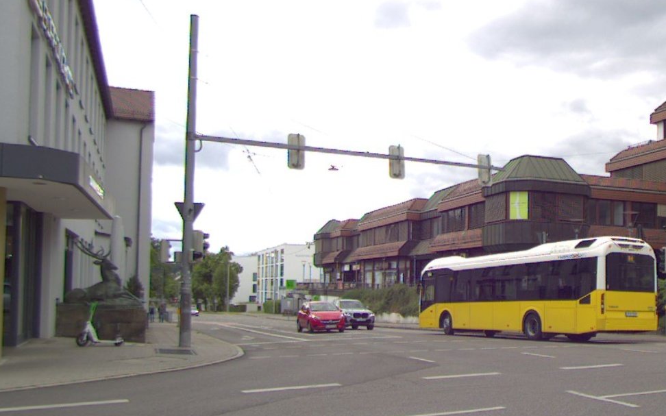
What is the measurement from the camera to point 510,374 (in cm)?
1049

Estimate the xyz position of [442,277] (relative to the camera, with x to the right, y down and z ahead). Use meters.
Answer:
(4.83, 2.94, 29.14)

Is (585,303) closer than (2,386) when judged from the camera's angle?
No

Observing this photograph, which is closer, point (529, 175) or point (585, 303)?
point (585, 303)

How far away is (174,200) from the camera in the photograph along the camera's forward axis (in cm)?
1982

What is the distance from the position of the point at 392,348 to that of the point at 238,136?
7.45 m

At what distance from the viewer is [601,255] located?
19.7 metres

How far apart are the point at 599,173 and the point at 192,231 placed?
109 feet

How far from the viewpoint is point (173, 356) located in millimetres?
15311

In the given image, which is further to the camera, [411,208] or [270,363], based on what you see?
[411,208]

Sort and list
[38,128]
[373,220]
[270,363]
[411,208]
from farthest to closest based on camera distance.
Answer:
1. [373,220]
2. [411,208]
3. [38,128]
4. [270,363]

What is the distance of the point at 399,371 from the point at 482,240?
33.6 metres

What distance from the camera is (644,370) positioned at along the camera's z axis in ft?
34.5

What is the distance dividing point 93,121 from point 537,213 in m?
25.2

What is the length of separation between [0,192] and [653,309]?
704 inches

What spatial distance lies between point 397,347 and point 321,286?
60.8 m

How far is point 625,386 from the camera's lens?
8.78 meters

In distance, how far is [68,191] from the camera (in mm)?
15032

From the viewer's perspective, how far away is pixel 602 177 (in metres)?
44.2

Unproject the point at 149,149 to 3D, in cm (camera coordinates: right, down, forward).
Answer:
(-1033, -314, 4171)

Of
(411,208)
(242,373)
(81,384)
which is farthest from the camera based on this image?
(411,208)

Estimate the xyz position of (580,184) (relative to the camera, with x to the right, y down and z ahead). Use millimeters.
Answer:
(15920, -1578, 41838)

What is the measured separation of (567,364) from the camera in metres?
11.9
